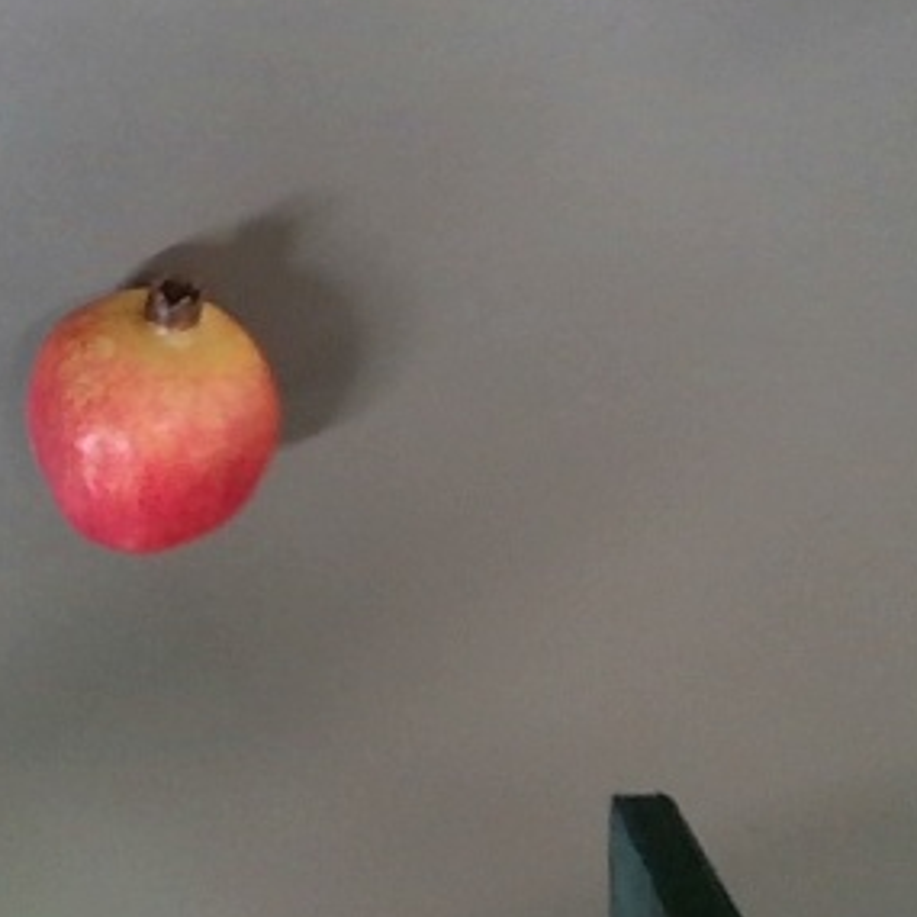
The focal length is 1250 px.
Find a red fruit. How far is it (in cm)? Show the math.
Location: (149, 400)
Endpoints: (101, 301), (208, 532)
Size in the image = sqrt((208 - 101)**2 + (532 - 301)**2) = 255 px
Real size ~ 7.5 cm
Depth = focal length * real size / size in the image = 1250 * 7.5 / 255 = 36.8 cm
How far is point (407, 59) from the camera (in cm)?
36.0
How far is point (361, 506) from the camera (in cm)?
43.4
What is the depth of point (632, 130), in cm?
36.5
